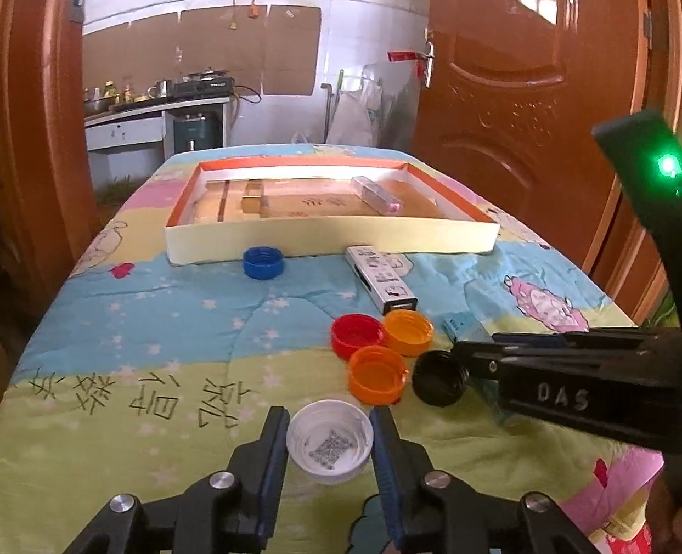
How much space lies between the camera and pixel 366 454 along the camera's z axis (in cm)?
10.4

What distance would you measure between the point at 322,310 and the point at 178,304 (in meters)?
0.096

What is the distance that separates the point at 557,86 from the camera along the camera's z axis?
0.546 m

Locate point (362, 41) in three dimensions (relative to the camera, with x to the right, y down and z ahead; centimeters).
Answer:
(15.3, -161.4, 187.3)

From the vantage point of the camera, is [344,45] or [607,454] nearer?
[607,454]

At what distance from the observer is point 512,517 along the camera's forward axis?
0.055 metres

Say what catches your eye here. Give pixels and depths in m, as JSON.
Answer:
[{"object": "tray", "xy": [334, 244], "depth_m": 0.273}]

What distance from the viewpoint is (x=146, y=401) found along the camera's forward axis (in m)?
0.136

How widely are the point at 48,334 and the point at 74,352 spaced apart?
1.56 inches

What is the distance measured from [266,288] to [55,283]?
0.661 ft

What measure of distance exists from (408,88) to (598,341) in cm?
193.8

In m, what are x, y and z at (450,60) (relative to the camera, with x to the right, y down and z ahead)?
(0.354, -0.727, 0.899)

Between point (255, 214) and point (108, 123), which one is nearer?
point (255, 214)

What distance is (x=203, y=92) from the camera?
1.406 meters

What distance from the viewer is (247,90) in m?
1.842

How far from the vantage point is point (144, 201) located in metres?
0.365

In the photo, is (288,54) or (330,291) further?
(288,54)

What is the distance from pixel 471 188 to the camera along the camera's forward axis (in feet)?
2.993
